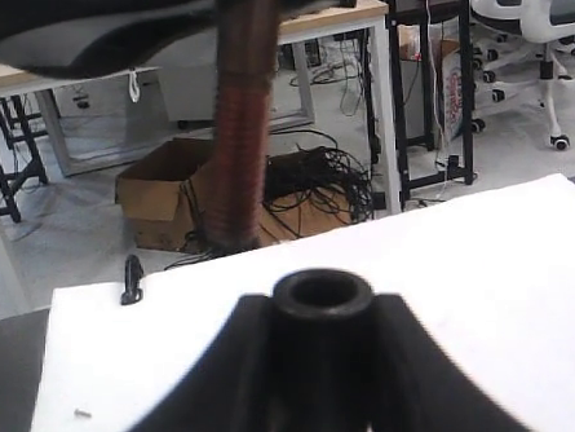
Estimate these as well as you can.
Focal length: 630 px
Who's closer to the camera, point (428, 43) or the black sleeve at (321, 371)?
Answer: black sleeve at (321, 371)
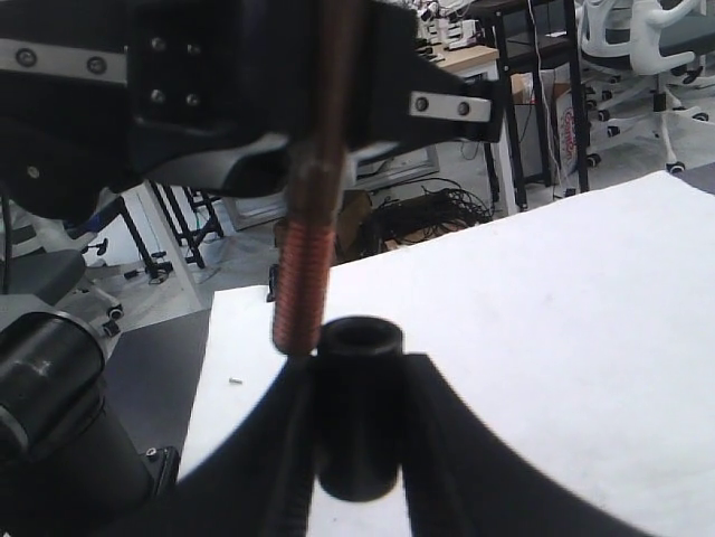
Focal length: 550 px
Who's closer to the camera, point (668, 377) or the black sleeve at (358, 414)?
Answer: black sleeve at (358, 414)
